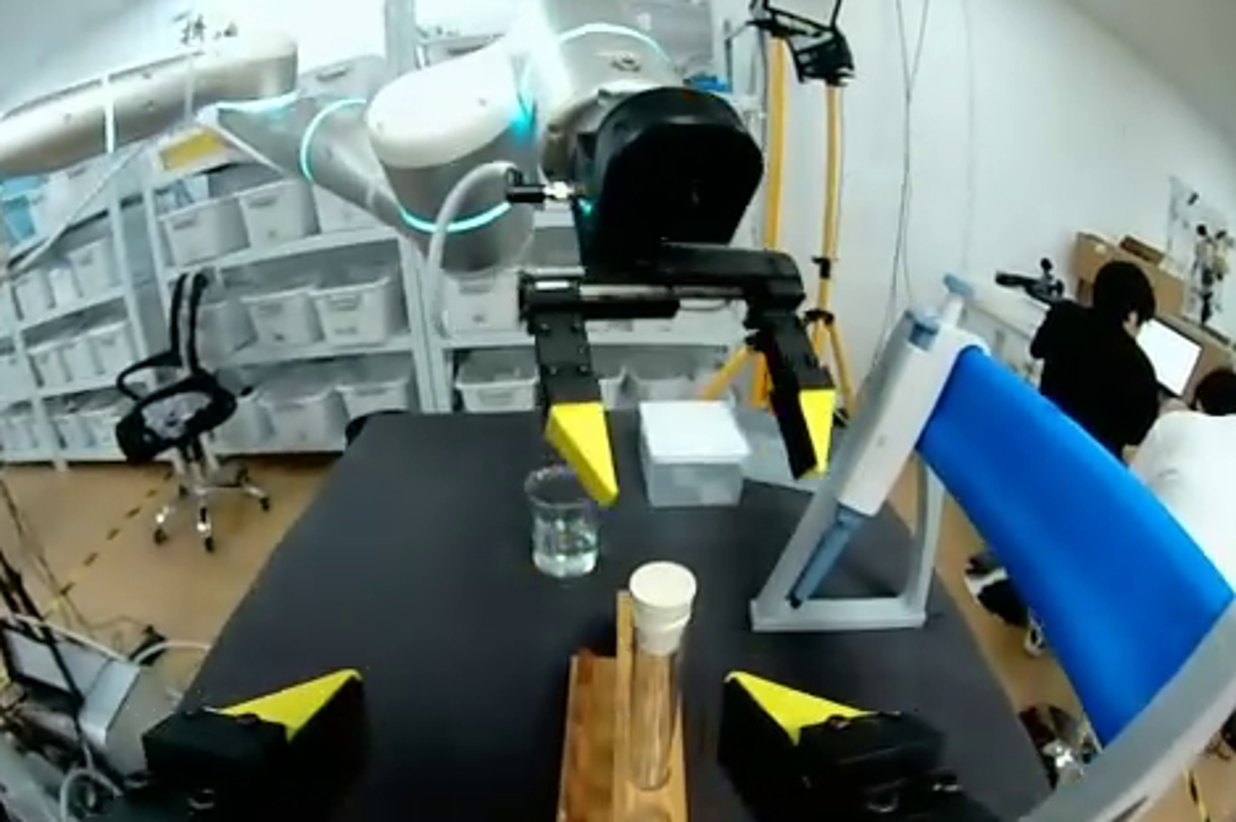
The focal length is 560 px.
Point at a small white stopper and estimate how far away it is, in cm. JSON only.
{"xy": [660, 591], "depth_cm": 17.1}
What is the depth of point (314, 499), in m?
0.63
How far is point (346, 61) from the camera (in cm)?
141.3
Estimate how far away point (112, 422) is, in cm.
220.4
